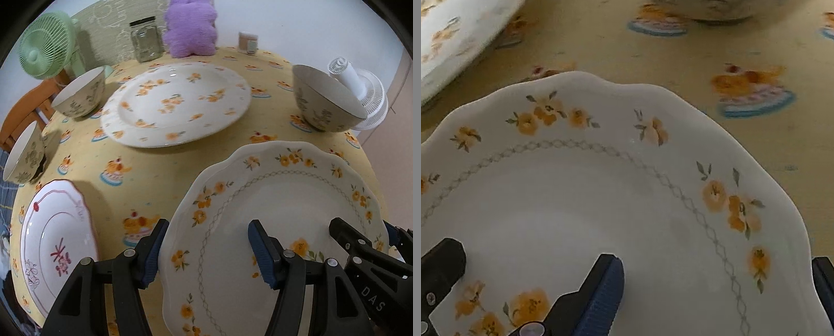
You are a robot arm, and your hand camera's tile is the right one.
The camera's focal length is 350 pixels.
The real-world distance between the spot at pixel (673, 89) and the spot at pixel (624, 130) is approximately 0.051 meters.
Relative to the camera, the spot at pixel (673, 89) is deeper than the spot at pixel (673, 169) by 0.049 meters.
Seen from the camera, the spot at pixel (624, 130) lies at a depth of 0.134 meters.
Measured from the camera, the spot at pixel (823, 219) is 0.125 meters away.
